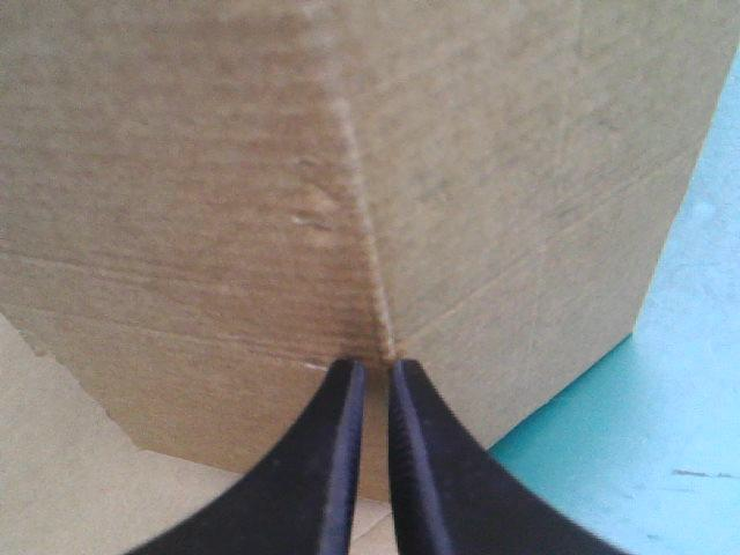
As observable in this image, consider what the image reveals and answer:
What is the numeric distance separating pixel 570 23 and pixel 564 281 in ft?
0.244

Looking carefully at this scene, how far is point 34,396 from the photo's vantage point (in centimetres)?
26.9

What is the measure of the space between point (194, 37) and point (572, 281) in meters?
0.118

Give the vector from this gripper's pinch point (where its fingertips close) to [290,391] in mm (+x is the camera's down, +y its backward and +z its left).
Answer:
(3, -20, 21)

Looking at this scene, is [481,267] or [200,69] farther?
[481,267]

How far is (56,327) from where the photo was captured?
166mm

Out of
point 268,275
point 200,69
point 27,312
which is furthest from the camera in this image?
point 27,312

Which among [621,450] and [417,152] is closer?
[417,152]

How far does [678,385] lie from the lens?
0.628 ft

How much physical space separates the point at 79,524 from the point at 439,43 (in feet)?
0.768

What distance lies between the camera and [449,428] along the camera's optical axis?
3.56 inches

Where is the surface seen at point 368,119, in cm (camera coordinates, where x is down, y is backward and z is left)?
(-1.9, -8.3, 0.0)

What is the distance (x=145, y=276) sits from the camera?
0.126 meters

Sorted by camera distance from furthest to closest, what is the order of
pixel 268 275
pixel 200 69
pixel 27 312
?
pixel 27 312
pixel 268 275
pixel 200 69

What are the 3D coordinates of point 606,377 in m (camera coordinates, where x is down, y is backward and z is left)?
(0.044, -0.200, -0.083)

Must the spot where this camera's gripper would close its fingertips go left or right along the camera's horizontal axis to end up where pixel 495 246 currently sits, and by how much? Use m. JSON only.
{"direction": "right", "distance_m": 0.026}

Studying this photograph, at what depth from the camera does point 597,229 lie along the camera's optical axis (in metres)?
0.148

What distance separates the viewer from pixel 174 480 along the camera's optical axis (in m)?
0.226

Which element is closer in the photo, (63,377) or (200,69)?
(200,69)

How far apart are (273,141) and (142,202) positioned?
36 millimetres

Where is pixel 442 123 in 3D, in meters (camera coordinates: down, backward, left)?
(-0.021, -0.093, -0.012)

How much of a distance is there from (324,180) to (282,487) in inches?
1.71

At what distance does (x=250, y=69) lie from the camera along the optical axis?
78 millimetres

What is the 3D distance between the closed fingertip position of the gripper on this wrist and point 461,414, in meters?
0.046

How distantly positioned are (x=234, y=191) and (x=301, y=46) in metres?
0.032

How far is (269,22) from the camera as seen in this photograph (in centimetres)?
7.2

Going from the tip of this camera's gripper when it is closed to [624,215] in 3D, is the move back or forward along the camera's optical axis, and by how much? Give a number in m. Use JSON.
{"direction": "forward", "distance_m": 0.032}
